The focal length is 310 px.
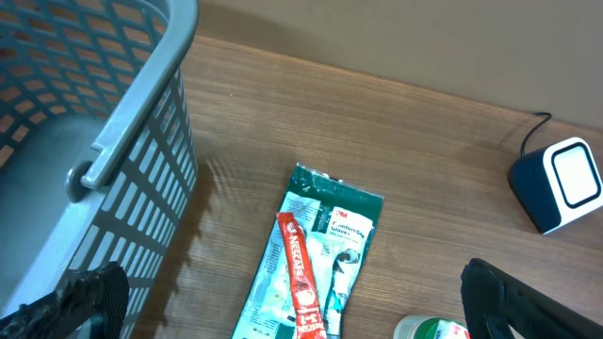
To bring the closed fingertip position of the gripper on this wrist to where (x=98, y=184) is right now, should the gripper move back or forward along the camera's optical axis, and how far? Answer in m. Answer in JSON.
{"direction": "forward", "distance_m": 0.060}

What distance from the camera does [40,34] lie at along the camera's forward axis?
0.319 metres

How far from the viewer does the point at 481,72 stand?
1.646 feet

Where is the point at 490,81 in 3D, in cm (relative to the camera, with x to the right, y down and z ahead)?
(31.7, -15.0, 51.2)

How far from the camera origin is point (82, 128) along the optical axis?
0.446m

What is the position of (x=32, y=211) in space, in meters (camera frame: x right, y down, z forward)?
(-0.353, 0.054, 0.395)

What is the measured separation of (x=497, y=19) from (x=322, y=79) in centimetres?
26.8

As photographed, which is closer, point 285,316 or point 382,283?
point 285,316

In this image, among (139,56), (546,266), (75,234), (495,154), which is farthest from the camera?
(495,154)

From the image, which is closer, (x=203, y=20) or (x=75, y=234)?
(x=75, y=234)

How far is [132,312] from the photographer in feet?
0.278

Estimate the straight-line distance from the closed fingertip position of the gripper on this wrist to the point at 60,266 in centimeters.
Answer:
13.2

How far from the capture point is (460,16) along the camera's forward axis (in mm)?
423

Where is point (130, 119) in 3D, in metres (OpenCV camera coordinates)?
(-0.096, -0.029, 0.170)

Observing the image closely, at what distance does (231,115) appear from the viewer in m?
0.491

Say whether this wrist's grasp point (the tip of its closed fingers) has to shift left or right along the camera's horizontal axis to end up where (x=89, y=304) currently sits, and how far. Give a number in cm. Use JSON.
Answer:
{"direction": "left", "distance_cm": 4.7}

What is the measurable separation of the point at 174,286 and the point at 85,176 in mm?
279

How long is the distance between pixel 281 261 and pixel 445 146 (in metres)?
0.332

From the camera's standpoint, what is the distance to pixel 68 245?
0.155 meters

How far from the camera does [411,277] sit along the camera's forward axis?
423mm

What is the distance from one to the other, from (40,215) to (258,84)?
35.9 cm

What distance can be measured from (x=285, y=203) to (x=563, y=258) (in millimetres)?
430

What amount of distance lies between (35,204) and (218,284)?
0.264 m

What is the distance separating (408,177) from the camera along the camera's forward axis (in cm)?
48.1

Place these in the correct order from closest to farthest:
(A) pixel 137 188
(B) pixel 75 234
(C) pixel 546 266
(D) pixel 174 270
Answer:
(B) pixel 75 234 < (A) pixel 137 188 < (D) pixel 174 270 < (C) pixel 546 266

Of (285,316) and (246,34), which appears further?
(246,34)

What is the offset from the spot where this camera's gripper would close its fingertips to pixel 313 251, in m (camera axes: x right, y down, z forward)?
(0.014, 0.069, 0.288)
